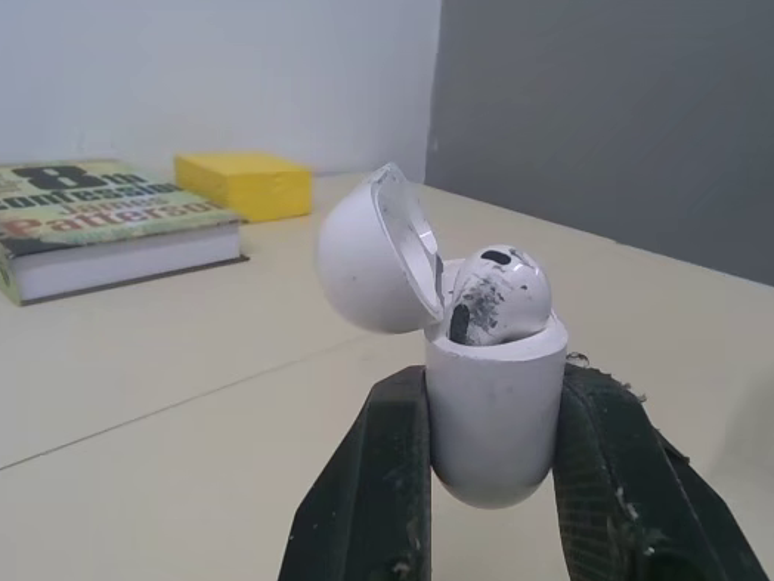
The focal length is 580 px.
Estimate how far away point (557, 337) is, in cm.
7.7
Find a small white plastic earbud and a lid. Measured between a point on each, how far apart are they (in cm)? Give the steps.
Small white plastic earbud: pixel (502, 303), depth: about 7.6 cm
Lid: pixel (377, 249), depth: about 7.2 cm
Difference in the image plane: about 1.7 cm
Depth difference = 7.6 - 7.2 = 0.4 cm
Distance = sqrt(difference in the image plane^2 + depth difference^2) = sqrt(1.7^2 + 0.4^2) = 1.7 cm
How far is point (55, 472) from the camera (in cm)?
23.7
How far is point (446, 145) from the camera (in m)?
0.98
